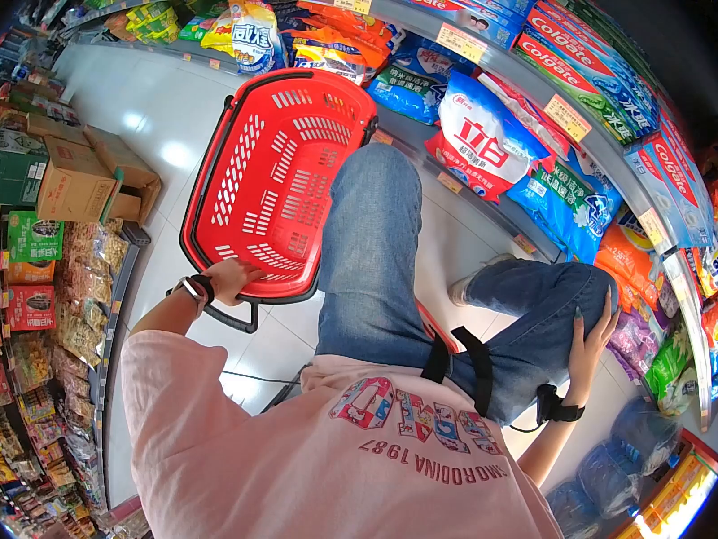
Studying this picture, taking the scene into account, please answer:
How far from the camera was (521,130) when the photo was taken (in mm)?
393

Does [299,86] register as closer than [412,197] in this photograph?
No

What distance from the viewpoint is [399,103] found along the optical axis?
61.5 cm

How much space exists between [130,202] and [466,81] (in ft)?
3.872

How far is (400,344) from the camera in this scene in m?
0.377

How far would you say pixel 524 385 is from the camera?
0.347 meters

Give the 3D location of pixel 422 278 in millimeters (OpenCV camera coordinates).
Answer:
(184, 25, 785)

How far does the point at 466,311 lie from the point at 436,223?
0.885ft

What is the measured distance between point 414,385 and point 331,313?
0.509 feet

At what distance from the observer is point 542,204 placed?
51.9 centimetres

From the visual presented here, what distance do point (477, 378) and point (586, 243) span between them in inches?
16.30

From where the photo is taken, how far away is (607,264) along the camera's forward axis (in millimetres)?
428

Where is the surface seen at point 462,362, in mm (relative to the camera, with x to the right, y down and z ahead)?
(160, 141, 384)

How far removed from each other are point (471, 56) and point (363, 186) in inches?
9.88

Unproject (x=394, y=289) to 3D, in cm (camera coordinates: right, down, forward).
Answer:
(4.8, 2.7, 37.0)

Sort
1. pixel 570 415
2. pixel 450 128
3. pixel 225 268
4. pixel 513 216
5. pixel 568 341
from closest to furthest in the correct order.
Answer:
pixel 570 415 < pixel 568 341 < pixel 225 268 < pixel 450 128 < pixel 513 216

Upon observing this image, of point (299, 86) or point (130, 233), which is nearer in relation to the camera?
point (299, 86)

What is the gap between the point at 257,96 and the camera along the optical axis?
474mm

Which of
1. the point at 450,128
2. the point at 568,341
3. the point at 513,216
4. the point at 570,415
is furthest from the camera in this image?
the point at 513,216

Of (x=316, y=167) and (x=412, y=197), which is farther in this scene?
(x=316, y=167)

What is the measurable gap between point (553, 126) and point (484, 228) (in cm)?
38.4

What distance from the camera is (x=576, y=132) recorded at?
252mm

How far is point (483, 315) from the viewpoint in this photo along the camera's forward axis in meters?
0.745
